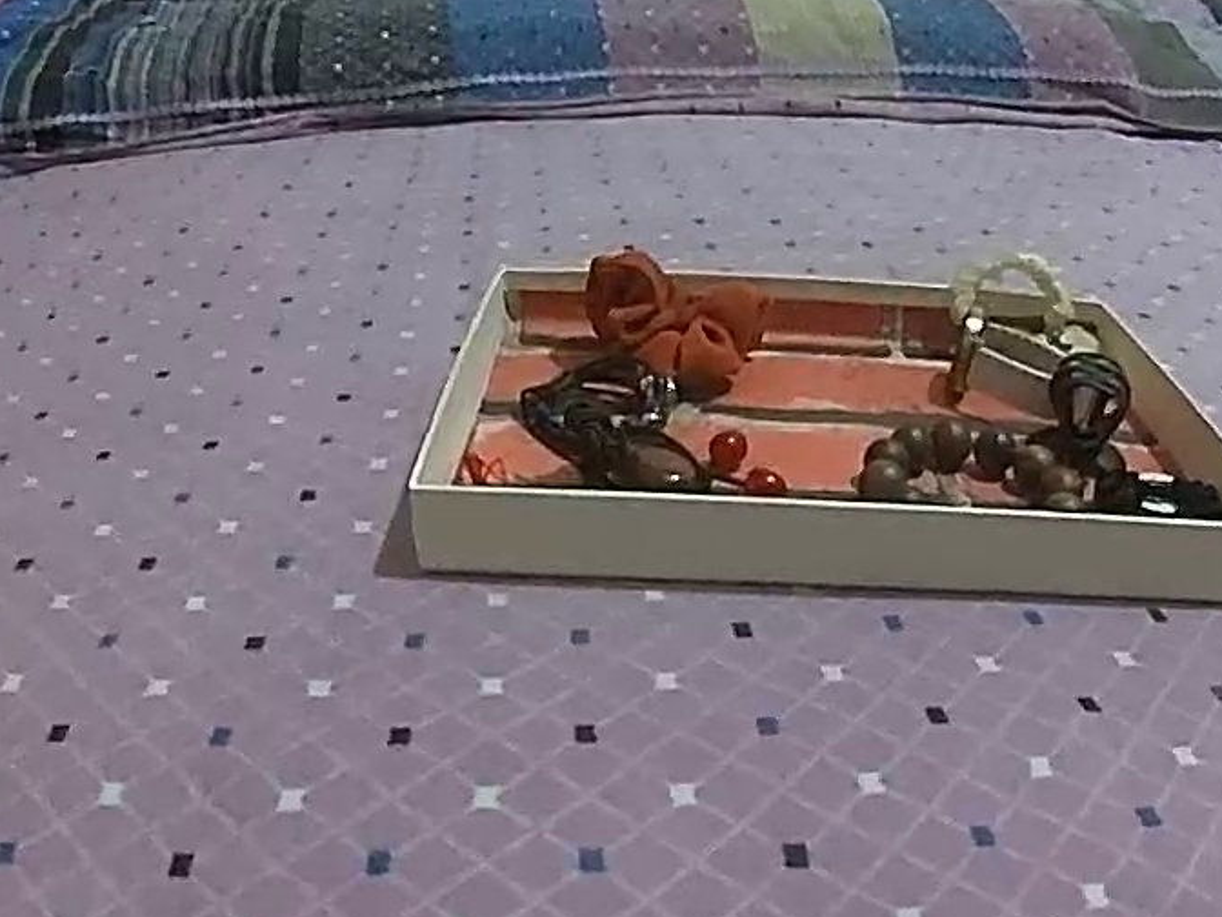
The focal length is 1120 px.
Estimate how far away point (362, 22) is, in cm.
109.7
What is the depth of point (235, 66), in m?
1.083
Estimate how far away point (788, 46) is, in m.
1.084
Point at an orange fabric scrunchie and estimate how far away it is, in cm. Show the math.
Location: (691, 337)
Opposite edges: (585, 292), (755, 346)
Size in pixels = √((755 - 585)² + (346 - 292)²) = 178 px
Actual size ≈ 8.6 cm
Distance = focal length × actual size / size in pixels = 1120 × 8.6 / 178 = 54.1 cm
